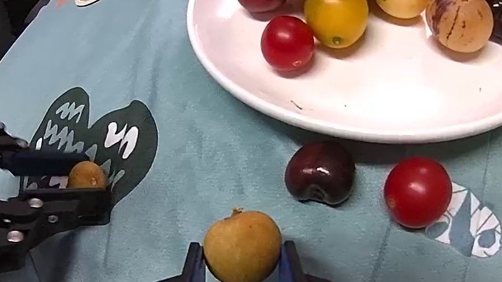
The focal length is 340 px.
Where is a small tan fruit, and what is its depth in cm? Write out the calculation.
Pixel: (241, 245)
Edges: (204, 241), (279, 254)
Apparent span = sqrt((279 - 204)^2 + (254 - 241)^2) = 76 px
Actual span ≈ 2.6 cm
Distance = focal length * actual span / apparent span = 340 * 2.6 / 76 = 11.6 cm
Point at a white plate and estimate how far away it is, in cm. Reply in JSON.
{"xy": [397, 86], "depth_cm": 16.8}
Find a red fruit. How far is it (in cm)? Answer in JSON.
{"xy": [418, 183], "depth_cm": 12.5}
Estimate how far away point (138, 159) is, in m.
0.20
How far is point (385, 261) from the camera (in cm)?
13.7
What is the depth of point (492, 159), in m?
0.14
